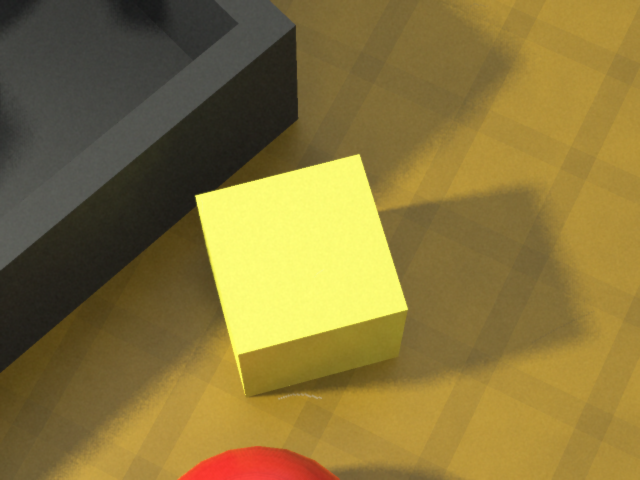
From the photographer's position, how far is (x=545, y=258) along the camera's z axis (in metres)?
0.533

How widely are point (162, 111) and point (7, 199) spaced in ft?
0.320

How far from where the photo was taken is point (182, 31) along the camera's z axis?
21.31 inches

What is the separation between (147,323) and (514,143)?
0.157m

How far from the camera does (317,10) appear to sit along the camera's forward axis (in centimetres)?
56.9

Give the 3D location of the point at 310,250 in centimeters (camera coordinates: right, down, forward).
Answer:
(-0.3, 0.4, 47.2)

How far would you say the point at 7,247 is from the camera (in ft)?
1.489

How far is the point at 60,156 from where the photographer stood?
21.38 inches

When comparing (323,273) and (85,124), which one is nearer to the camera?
(323,273)

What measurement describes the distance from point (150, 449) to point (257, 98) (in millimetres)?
131

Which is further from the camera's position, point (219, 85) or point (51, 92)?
point (51, 92)

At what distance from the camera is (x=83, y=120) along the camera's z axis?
54.8 centimetres

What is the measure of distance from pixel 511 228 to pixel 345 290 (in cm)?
9.7

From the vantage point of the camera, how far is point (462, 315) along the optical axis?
525 millimetres

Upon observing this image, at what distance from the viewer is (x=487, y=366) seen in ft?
1.700

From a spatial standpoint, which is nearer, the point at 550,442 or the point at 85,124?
the point at 550,442

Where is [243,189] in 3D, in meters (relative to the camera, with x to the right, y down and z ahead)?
(-0.026, -0.017, 0.480)

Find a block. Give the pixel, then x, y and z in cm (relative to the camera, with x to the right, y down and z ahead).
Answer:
[303,274], at (-0.5, 1.1, 46.9)
